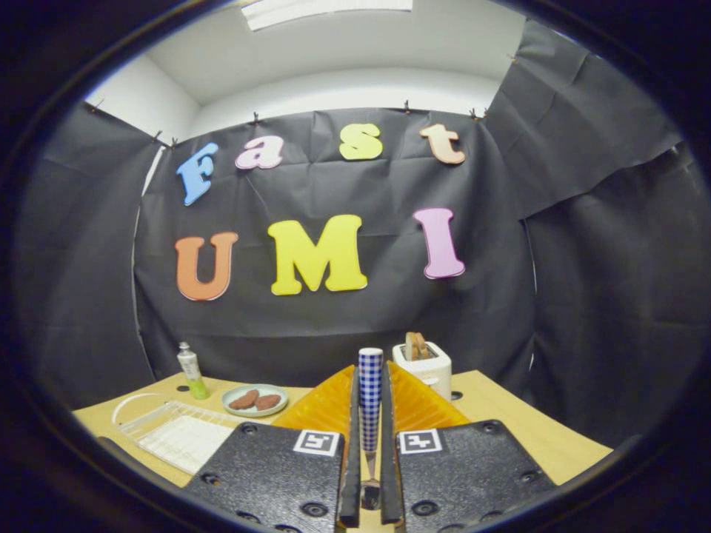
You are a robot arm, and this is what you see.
Operator: In this picture, how far from the camera is the spot at (310, 443)?
Robot: about 5.1 cm
Operator: Is the spot at (536, 138) out past 26 cm from the camera?
Robot: yep
Operator: Is the spot at (187, 340) nearer than 34 cm to the camera or not?
Robot: nope
Operator: Which is the far one, the spot at (435, 264) or the spot at (401, 121)?
Robot: the spot at (401, 121)
Operator: How far apart, point to point, are the spot at (187, 340) and the spot at (235, 245)?
Robot: about 51.0 cm
Operator: depth from camera for the spot at (221, 229)
Robot: about 83.6 cm
Operator: What's the camera depth reading for the spot at (235, 245)?
Robot: about 82.8 cm
